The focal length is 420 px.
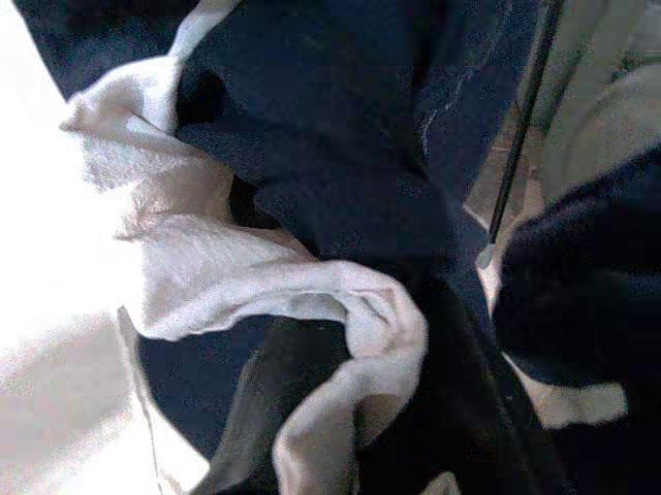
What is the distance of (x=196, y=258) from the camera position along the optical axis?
69 mm

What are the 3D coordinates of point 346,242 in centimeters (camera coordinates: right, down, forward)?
(0.3, 0.0, 6.7)

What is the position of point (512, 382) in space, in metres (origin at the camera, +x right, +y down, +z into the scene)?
(0.027, 0.020, 0.061)

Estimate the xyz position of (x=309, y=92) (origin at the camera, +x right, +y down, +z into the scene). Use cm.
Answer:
(-0.3, -2.5, 6.8)

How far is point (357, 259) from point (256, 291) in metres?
0.017

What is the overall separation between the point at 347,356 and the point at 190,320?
26 millimetres

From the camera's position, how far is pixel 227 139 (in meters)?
0.073

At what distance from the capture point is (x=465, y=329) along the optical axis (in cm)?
6.2

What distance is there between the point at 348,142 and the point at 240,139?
19 millimetres

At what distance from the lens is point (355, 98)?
69 millimetres

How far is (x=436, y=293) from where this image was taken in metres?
0.068

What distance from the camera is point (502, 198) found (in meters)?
0.657

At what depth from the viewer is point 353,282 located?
0.199ft

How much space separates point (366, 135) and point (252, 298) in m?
0.033

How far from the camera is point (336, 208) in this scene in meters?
0.067

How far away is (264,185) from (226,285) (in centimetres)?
1.8

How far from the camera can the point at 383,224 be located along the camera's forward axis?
0.220 ft
